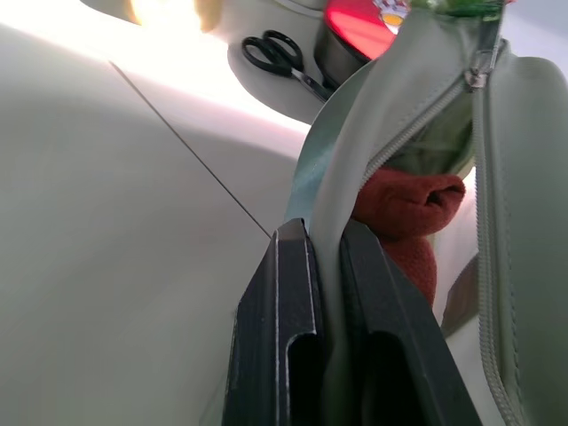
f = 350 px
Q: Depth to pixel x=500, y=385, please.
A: 3.1 inches
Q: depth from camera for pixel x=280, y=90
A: 14.2 inches
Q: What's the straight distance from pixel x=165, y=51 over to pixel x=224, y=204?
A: 7.5 inches
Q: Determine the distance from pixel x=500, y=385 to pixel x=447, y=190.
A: 3.0 inches
